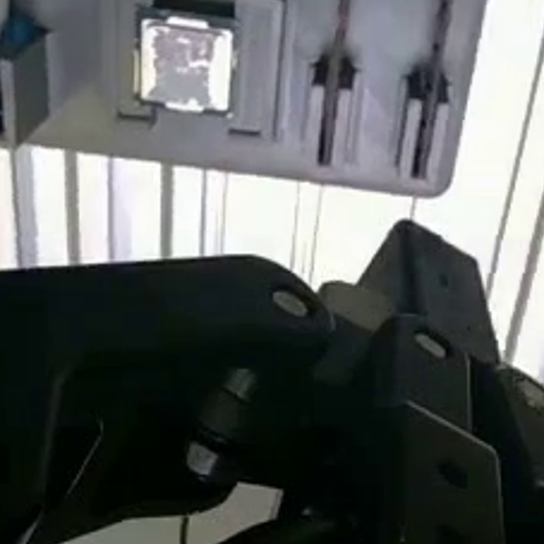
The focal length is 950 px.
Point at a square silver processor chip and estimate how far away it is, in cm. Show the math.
Location: (185, 65)
Opposite edges: (181, 111), (189, 15)
Span in pixels = √((189 - 181)² + (111 - 15)²) = 96 px
Actual span ≈ 3.5 cm
Distance from the camera = focal length × actual span / span in pixels = 950 × 3.5 / 96 = 34.6 cm
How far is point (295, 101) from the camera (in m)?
0.359
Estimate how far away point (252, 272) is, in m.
0.115
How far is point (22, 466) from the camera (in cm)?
7.3
